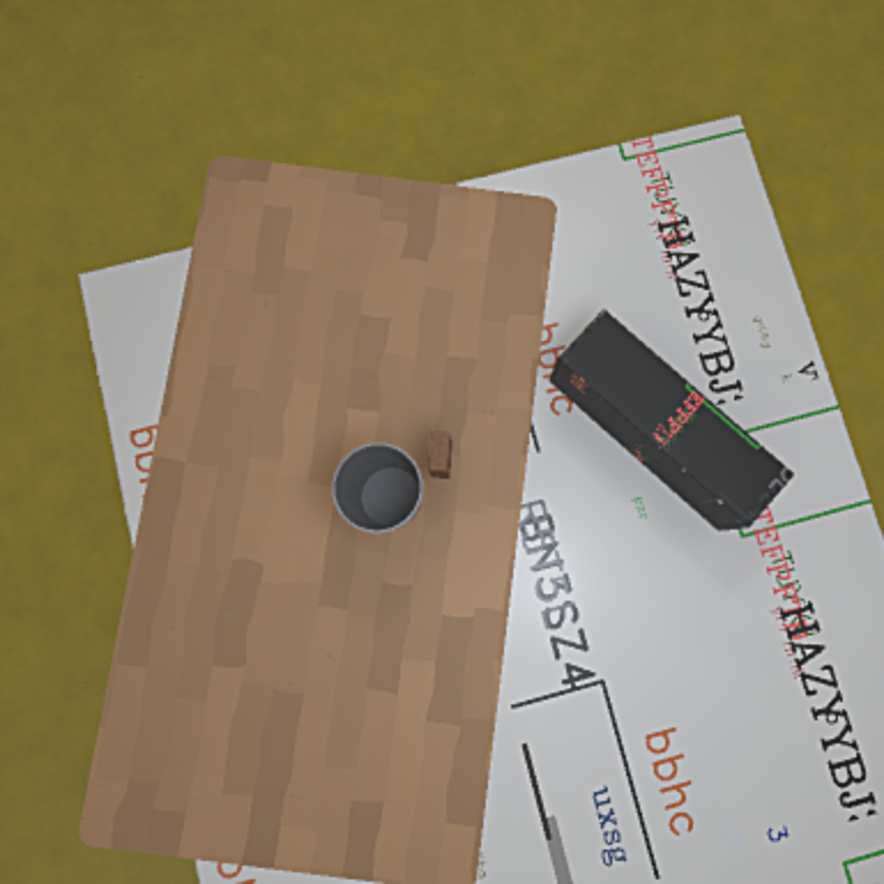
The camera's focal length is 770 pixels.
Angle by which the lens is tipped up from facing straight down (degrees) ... 9
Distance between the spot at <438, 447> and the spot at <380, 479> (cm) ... 7.3
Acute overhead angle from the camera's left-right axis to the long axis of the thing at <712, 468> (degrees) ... 43
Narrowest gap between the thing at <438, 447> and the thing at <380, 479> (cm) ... 0.7
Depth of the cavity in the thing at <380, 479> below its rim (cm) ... 8.7
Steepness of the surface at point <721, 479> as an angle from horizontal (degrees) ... 1
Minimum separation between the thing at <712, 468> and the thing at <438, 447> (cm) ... 9.8
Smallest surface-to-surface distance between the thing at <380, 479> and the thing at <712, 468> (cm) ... 13.4
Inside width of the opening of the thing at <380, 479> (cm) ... 6.1
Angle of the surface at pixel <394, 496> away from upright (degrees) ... 90
